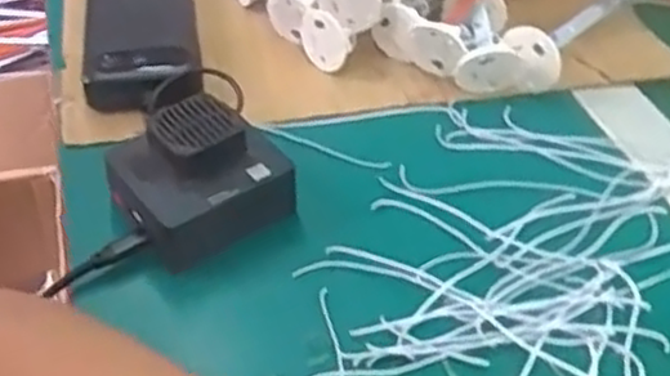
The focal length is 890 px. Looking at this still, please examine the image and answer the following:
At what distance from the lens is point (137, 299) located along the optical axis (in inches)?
16.58

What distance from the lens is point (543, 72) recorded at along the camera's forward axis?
537 millimetres

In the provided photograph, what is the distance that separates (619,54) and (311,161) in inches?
8.45

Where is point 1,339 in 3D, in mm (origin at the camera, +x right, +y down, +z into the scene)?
(-123, 57, 321)

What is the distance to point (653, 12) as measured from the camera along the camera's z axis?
0.62m

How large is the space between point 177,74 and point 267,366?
0.628 ft

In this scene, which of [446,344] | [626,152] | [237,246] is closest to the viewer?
[446,344]

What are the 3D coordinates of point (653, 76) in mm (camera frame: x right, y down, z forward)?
(190, -69, 574)

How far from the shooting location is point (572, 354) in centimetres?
40.5

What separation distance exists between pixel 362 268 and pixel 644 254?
0.13 meters

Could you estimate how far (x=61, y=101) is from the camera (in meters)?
0.54

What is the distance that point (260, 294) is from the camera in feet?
1.40

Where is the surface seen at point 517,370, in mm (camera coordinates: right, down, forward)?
(75, 76, 398)

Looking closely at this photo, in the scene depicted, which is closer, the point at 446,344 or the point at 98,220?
the point at 446,344

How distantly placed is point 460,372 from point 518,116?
0.18 meters

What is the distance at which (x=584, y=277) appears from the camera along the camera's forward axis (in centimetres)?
43.6

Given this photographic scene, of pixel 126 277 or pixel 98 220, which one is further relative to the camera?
pixel 98 220

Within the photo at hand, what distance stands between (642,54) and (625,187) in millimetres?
134

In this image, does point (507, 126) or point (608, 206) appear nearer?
point (608, 206)

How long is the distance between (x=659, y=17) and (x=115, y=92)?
357 mm

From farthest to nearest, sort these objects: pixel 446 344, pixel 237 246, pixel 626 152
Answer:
1. pixel 626 152
2. pixel 237 246
3. pixel 446 344

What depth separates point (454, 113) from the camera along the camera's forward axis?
20.65 inches

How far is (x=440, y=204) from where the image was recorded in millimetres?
470
